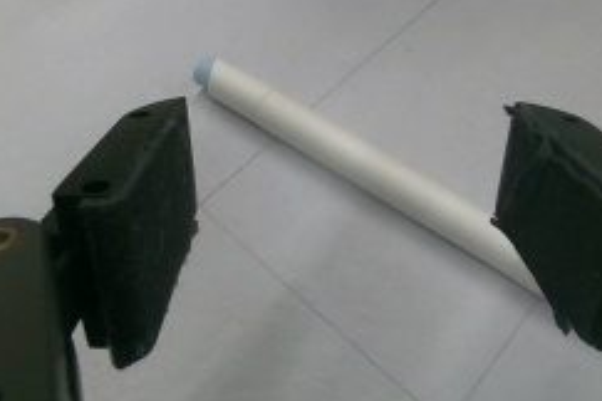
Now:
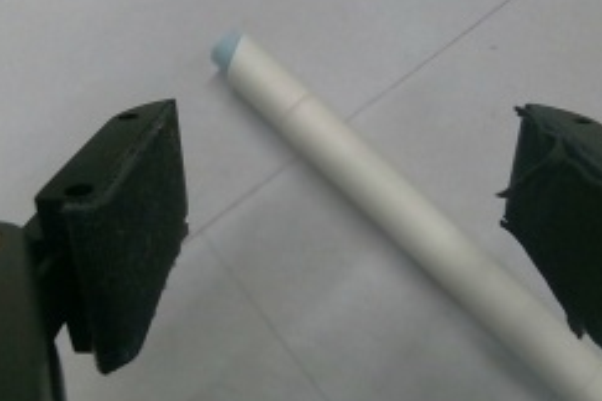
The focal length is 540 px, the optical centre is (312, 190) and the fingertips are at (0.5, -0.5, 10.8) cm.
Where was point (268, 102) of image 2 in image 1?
[240, 100]
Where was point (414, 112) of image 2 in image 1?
[358, 100]
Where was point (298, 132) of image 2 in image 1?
[272, 119]
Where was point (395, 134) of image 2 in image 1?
[346, 117]
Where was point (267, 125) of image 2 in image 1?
[243, 123]
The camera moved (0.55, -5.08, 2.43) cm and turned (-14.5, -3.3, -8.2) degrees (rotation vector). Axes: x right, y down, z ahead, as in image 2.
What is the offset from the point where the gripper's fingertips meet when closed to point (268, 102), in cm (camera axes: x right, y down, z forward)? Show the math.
Match in image 1: (240, 100)
Lens distortion: small
With the camera's turn undone = (240, 100) rotated by (14.5, 3.3, 8.2) degrees = (292, -57)
Parallax in y = -57 - 102 = -159 px
Pixels from centre = -57 - 190 = -247 px
Depth = (focal length * move down - pixels from centre * move ahead) / parallax = (540 * (-5.08) - (-247) * 2.43) / (-159) = (-2743.2 - (-600.21)) / (-159) = -2142.99 / (-159) = 13.5 cm
Right of the camera = (x - centre x) * depth / focal length = (268 - 312) * 13.5 / 540 = -1.1 cm
Down from the camera = (y - centre y) * depth / focal length = (102 - 190) * 13.5 / 540 = -2.2 cm
Offset = (right, down, depth) - fingertips = (-1.1, -2.2, 13.5) - (0.5, -0.5, 10.8) = (-1.6, -1.7, 2.7) cm
Between the fingers? no
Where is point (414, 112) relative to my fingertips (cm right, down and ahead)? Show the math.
Match in image 1: (358, 100)
Lens distortion: small
With the camera's turn undone = (358, 100) rotated by (14.5, 3.3, 8.2) degrees = (418, -40)
Parallax in y = -40 - 112 = -152 px
Pixels from centre = -40 - 190 = -230 px
Depth = (focal length * move down - pixels from centre * move ahead) / parallax = (540 * (-5.08) - (-230) * 2.43) / (-152) = (-2743.2 - (-558.9)) / (-152) = -2184.3 / (-152) = 14.4 cm
Right of the camera = (x - centre x) * depth / focal length = (414 - 312) * 14.4 / 540 = 2.7 cm
Down from the camera = (y - centre y) * depth / focal length = (112 - 190) * 14.4 / 540 = -2.1 cm
Offset = (right, down, depth) - fingertips = (2.7, -2.1, 14.4) - (0.5, -0.5, 10.8) = (2.2, -1.6, 3.6) cm
Between the fingers? no
